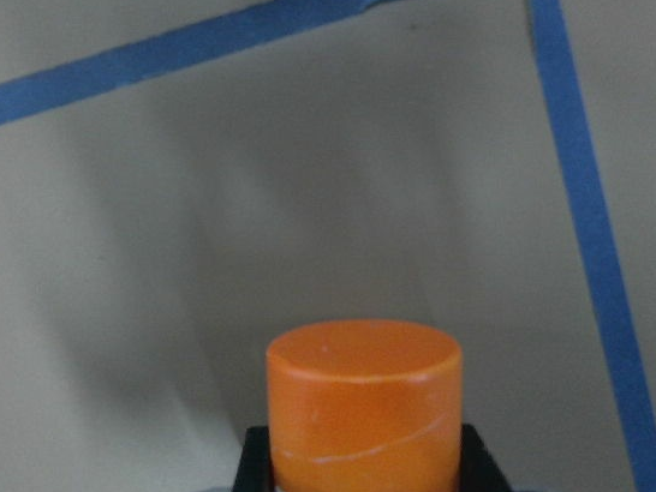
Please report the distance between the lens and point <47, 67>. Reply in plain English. Looking through the camera, point <47, 67> is about 0.144 m away.
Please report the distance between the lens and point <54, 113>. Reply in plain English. Looking through the camera, point <54, 113> is about 0.146 m away.
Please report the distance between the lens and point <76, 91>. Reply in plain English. Looking through the camera, point <76, 91> is about 0.145 m away.
